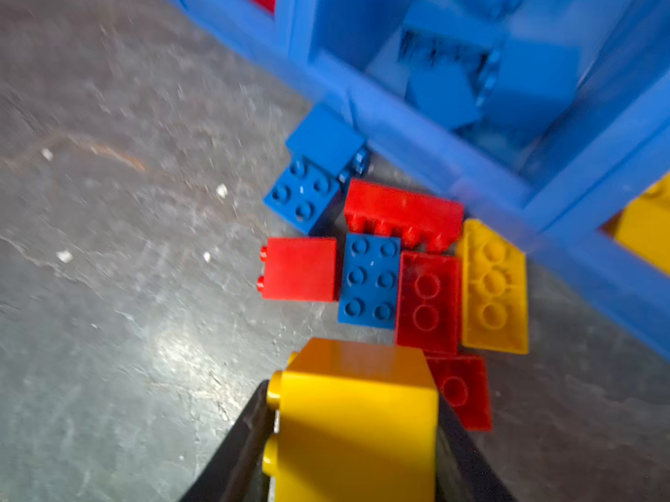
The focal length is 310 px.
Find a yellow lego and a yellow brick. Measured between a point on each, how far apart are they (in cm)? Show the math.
Yellow lego: pixel (355, 394), depth ~ 7.6 cm
Yellow brick: pixel (659, 233), depth ~ 15.3 cm
Offset across the image ~ 16.0 cm
Depth offset = 15.3 - 7.6 = 7.7 cm
Distance = sqrt(offset across the image**2 + depth offset**2) = sqrt(16.0**2 + 7.7**2) = 17.8 cm
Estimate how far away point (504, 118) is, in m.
0.184
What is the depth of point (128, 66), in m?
0.246
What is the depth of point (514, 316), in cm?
16.3
